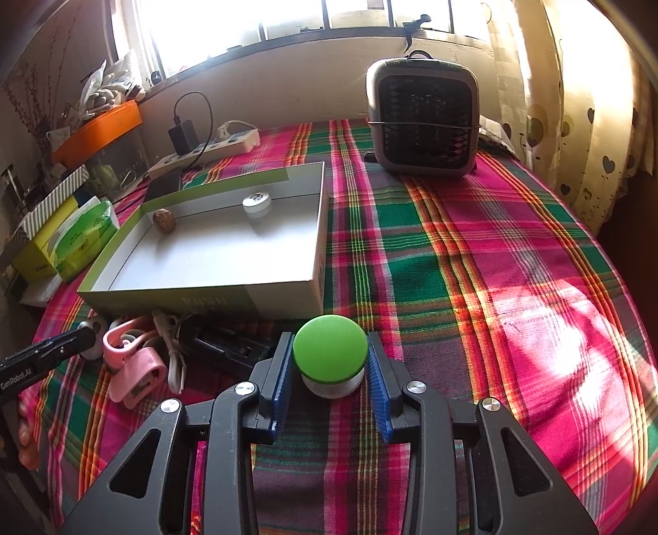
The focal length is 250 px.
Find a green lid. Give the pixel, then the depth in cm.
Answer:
(330, 354), 10.3 cm

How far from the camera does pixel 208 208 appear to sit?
256 millimetres

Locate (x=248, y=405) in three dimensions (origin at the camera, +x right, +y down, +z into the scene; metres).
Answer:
(-0.026, 0.042, 0.072)

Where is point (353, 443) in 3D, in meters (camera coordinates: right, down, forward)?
(0.013, 0.079, 0.101)

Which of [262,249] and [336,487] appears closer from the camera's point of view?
[336,487]

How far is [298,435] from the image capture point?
107mm

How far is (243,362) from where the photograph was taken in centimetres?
11.7

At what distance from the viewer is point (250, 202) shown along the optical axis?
219mm

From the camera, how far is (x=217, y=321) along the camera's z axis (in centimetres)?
15.6

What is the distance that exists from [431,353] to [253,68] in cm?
60.5

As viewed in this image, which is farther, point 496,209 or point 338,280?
point 496,209

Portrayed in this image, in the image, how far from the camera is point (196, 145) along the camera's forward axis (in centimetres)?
42.1

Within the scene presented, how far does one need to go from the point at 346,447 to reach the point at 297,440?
24 mm

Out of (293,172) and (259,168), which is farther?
(259,168)

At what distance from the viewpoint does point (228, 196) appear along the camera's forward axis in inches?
9.63

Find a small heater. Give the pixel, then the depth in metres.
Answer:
(423,123), 0.199 metres

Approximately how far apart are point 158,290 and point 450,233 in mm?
217

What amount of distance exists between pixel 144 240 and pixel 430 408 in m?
0.324

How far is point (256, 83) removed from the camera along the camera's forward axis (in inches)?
16.70
